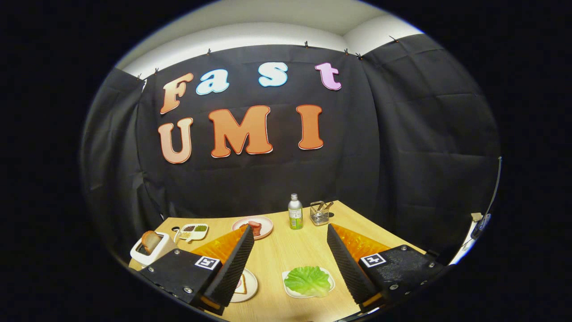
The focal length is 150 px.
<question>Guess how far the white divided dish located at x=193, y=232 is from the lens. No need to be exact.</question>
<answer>about 0.51 m</answer>
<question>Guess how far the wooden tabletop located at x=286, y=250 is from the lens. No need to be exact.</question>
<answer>about 0.46 m</answer>
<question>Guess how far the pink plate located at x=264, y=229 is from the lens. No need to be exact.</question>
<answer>about 0.62 m</answer>
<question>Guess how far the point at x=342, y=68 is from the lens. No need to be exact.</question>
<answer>about 0.80 m</answer>
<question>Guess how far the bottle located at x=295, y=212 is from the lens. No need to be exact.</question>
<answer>about 0.57 m</answer>
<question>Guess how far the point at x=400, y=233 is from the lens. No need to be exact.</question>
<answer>about 0.72 m</answer>
